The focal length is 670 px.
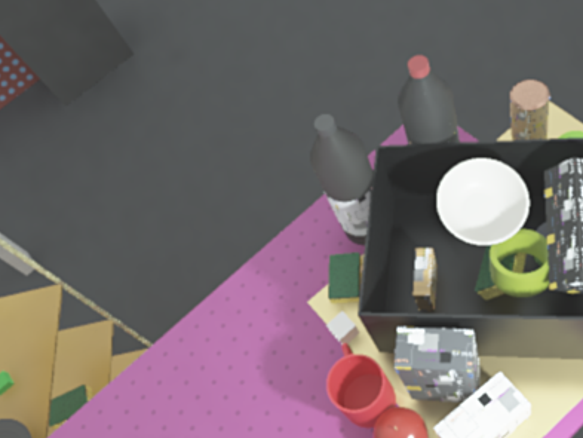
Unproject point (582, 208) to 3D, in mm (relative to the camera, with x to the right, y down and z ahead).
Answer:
(412, -15, 917)

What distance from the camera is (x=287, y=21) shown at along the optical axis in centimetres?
279.0

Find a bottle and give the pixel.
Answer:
(343, 175)

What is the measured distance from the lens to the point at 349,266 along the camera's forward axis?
3.862 feet

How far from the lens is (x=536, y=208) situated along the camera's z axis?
114.6 cm

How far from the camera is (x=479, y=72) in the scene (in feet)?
7.775

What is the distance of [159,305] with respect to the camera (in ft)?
7.507

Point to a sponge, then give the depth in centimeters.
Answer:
(344,278), 116.8 centimeters

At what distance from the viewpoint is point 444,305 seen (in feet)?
3.647

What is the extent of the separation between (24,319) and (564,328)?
1.366 metres

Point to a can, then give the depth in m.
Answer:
(528,110), 1.116 m

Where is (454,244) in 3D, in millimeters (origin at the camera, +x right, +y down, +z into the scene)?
(288, 44, 1161)

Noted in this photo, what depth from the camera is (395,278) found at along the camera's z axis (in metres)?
1.163

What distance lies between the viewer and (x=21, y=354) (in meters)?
1.719
